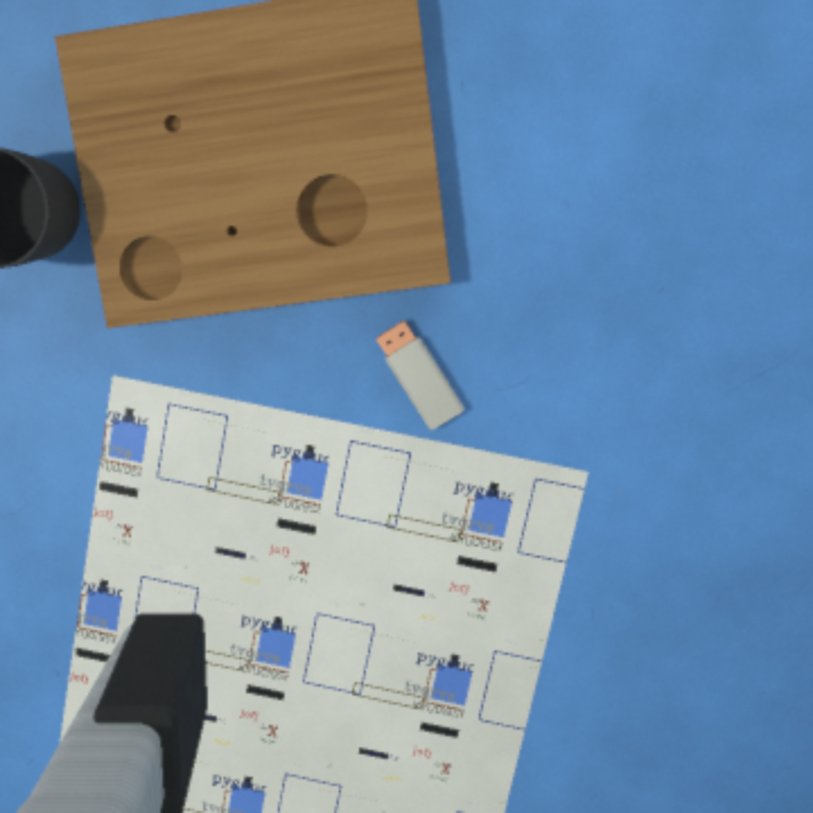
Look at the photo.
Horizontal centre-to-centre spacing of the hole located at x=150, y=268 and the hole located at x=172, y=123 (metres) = 0.06 m
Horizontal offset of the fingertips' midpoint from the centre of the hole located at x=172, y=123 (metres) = 0.14 m
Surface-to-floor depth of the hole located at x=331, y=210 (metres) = 0.01 m
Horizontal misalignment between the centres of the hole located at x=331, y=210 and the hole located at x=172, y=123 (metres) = 0.07 m
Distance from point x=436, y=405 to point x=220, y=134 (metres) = 0.14 m
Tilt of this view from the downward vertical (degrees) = 11 degrees
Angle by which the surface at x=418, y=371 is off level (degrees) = 1 degree
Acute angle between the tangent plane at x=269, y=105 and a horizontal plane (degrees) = 0 degrees
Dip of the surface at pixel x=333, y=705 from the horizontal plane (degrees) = 0 degrees
